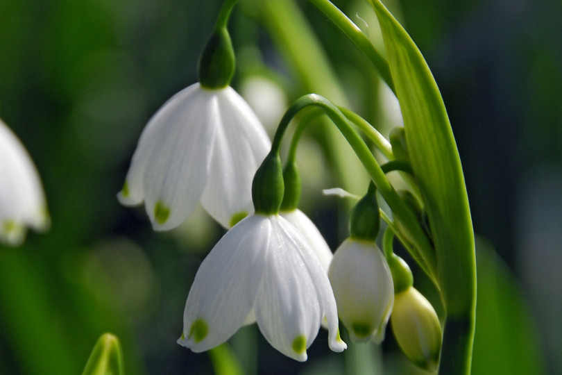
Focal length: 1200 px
For this image, determine the depth of the drooping flower head at (199, 147). Report lengths in metres. Reply in plain English.

That's 0.15 m.

If I'm looking through this camera, how far away is the flower bud at (361, 289)? Report lengths in metres. Reply in plain English.

0.15 m or so.

How far is the green flower stem at (372, 171) from where the picture was taken? Report lengths in metres. Reply in plain English.

Roughly 0.14 m.

Find the distance between the sunlit petal at (287, 296) and the camera. Report lengths in metres. Reply in plain English.

The depth is 0.14 m.

Estimate the camera's range to the white petal at (173, 158). Report lengths in metres. Reply in plain English.

Estimated at 0.15 m.

the depth at point (243, 147)? Report lengths in metres. Reply in plain English.

Around 0.16 m.

depth from camera for the flower bell at (262, 280)
Report lengths in metres. Reply in plain English.

Close to 0.14 m.

Point (280, 257) — depth? Report lengths in metres. Reply in plain English.

Maybe 0.14 m.

